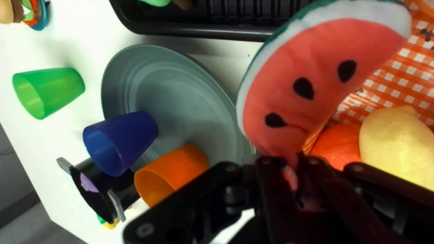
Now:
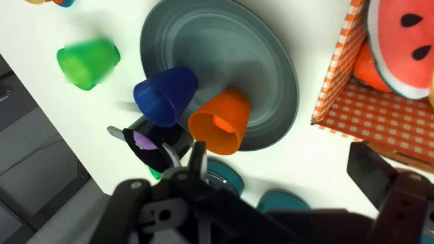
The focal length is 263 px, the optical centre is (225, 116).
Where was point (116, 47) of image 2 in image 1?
[81, 78]
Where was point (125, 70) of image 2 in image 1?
[88, 102]
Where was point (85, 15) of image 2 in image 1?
[55, 42]
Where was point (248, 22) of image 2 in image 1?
[213, 84]
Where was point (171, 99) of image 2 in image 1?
[121, 149]
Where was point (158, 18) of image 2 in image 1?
[123, 62]
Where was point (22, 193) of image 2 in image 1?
out of view
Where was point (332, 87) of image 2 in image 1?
hidden
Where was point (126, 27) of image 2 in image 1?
[94, 62]
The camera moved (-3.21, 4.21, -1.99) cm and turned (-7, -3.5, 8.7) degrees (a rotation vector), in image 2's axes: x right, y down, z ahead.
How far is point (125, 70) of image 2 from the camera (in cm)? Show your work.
Same point in image 1: (88, 102)
Lens distortion: small
Corrected for the turn = (88, 102) rotated by (7, 3.5, -8.7) degrees = (104, 90)
Shift in x = 104 − 125 = -21 px
Pixels from centre = 104 − 225 = -121 px
Depth = (focal length × move right − pixels from centre × move ahead) / shift = (263 × (-3.21) − (-121) × (-1.99)) / (-21) = (-844.23 − 240.79) / (-21) = -1085.02 / (-21) = 51.7 cm
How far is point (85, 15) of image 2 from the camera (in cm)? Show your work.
Same point in image 1: (55, 42)
Lens distortion: small
Corrected for the turn = (55, 42) rotated by (7, 3.5, -8.7) degrees = (60, 36)
Shift in x = 60 − 85 = -25 px
Pixels from centre = 60 − 225 = -165 px
Depth = (focal length × move right − pixels from centre × move ahead) / shift = (263 × (-3.21) − (-165) × (-1.99)) / (-25) = (-844.23 − 328.35) / (-25) = -1172.58 / (-25) = 46.9 cm
